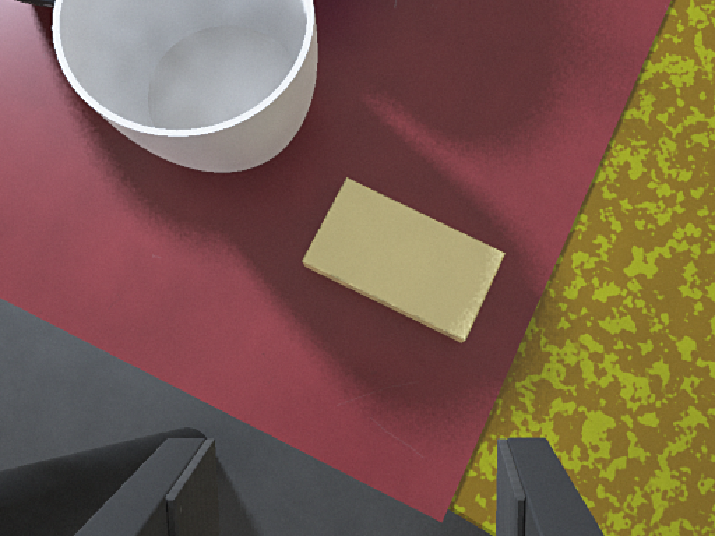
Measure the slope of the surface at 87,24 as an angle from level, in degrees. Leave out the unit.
87

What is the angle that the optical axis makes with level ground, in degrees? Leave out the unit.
80

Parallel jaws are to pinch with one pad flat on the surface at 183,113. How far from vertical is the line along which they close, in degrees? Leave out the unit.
0

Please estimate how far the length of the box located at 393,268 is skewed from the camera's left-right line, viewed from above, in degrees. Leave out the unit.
27

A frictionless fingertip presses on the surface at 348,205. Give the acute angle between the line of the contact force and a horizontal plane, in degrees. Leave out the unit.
90

